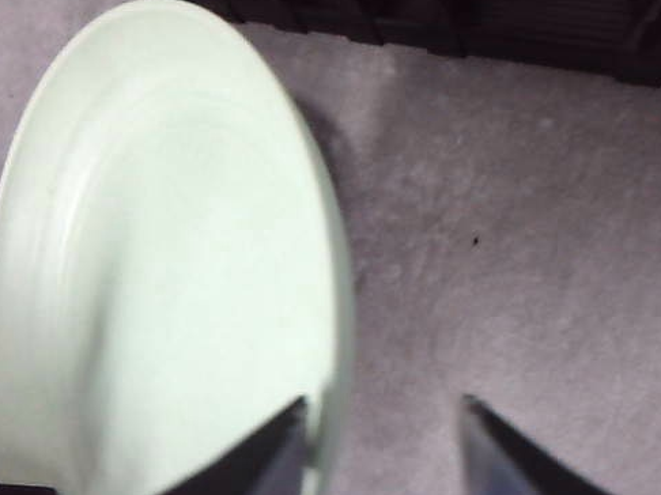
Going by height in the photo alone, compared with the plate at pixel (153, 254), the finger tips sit lower.
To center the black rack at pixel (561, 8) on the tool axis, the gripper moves 9 centimeters to the right and 10 centimeters up.
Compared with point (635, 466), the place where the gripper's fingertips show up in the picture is higher.
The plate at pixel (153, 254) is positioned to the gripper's left.
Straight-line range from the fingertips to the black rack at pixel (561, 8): 29 centimeters.
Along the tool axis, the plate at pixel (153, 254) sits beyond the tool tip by 10 centimeters.
